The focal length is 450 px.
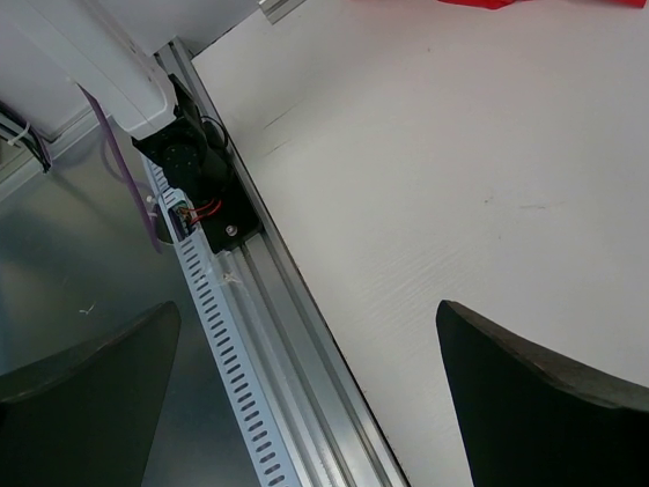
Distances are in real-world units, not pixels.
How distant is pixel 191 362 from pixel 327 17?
1.604ft

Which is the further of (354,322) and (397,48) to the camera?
(397,48)

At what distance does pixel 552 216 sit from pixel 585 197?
34 mm

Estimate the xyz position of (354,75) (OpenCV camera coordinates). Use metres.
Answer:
(0.037, -0.211, 0.575)

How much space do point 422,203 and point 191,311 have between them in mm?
293

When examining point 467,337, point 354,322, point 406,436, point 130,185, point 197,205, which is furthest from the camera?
point 130,185

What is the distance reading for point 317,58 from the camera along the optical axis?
60.9 cm

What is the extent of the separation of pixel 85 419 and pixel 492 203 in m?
0.429

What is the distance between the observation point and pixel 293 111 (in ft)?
1.936

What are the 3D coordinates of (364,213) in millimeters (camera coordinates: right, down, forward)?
(44, -33, 499)

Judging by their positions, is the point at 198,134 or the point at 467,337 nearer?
the point at 467,337

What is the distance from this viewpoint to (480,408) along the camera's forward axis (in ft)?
0.375

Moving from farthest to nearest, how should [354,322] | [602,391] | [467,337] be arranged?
[354,322] → [467,337] → [602,391]

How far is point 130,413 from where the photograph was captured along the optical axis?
0.109 m

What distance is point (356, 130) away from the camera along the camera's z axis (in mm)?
544

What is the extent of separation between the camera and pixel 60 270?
636 millimetres

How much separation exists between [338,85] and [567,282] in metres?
0.355

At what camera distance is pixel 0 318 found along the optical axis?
644 millimetres

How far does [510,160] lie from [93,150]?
61.3 cm

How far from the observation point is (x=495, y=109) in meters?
0.489

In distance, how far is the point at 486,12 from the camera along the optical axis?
53.9 cm

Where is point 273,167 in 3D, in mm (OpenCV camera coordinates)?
(-64, -95, 568)

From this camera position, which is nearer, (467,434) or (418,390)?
(467,434)
